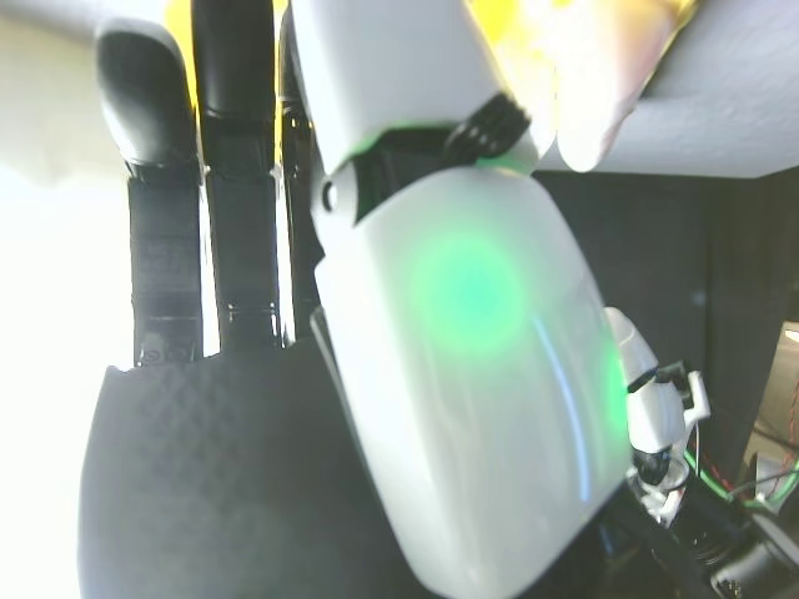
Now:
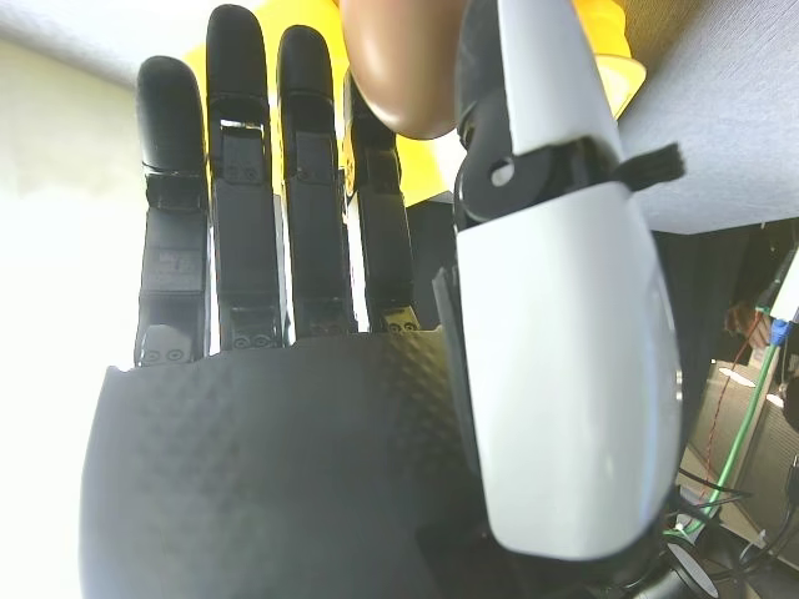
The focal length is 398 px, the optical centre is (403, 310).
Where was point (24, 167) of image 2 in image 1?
[52, 152]
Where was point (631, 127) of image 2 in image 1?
[701, 32]
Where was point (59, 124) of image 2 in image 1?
[82, 105]
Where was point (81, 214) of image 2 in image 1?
[112, 196]
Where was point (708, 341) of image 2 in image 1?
[776, 300]
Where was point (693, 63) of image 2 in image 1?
out of view
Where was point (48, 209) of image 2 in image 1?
[78, 192]
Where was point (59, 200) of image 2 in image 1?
[89, 183]
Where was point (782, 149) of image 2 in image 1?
out of view
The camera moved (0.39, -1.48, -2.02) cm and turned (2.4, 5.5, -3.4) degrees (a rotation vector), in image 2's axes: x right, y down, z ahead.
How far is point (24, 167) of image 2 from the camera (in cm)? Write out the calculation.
Same point in image 1: (52, 152)
Lens distortion: too large to triangulate
Depth by eye ≈ 26.4 cm
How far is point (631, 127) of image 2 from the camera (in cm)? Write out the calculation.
Same point in image 1: (701, 32)
Lens distortion: too large to triangulate
Depth by eye ≈ 23.6 cm
